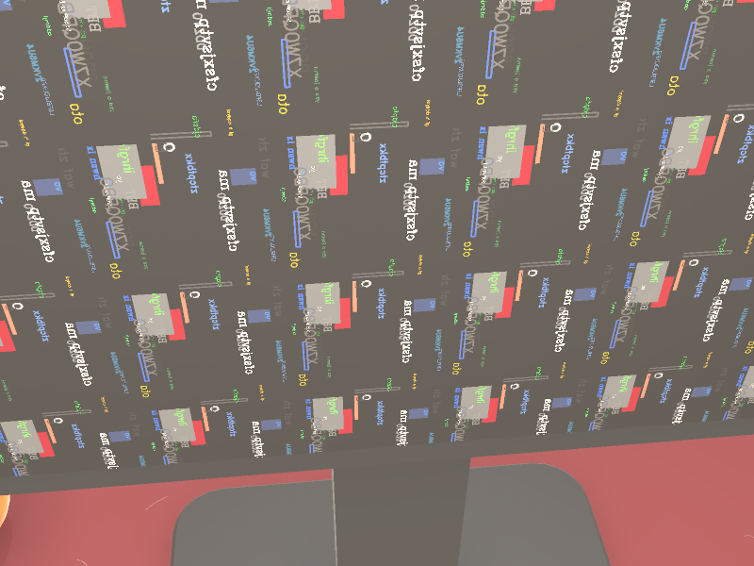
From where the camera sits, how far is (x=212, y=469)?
326 mm

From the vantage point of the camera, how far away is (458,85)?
0.232 meters

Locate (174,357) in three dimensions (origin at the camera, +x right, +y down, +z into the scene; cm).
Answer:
(-6.5, 2.4, 28.6)

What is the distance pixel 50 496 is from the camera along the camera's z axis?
0.483m

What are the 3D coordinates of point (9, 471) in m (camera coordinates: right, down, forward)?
(-0.131, 0.067, 0.314)

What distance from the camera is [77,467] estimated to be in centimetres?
31.7

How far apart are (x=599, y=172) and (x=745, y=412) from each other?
0.138 metres

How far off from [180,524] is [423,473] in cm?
16.5

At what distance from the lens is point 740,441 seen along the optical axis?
1.689 ft

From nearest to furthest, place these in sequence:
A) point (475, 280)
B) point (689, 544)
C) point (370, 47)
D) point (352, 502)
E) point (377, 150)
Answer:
1. point (370, 47)
2. point (377, 150)
3. point (475, 280)
4. point (352, 502)
5. point (689, 544)

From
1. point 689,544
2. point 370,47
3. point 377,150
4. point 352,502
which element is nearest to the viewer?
point 370,47

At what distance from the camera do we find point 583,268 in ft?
0.916

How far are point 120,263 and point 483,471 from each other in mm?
284

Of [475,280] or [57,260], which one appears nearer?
[57,260]

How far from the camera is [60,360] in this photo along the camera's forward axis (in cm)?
28.2

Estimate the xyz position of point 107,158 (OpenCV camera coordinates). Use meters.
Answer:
(-0.072, -0.033, 0.236)

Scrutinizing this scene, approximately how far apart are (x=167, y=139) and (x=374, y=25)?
0.062 meters

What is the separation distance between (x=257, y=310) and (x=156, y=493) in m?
0.248

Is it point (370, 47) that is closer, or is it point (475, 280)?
point (370, 47)

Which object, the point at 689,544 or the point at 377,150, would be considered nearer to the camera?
the point at 377,150

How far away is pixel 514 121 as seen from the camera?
0.791 ft

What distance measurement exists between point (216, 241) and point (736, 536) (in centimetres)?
34.8

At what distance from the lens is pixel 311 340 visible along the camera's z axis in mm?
287
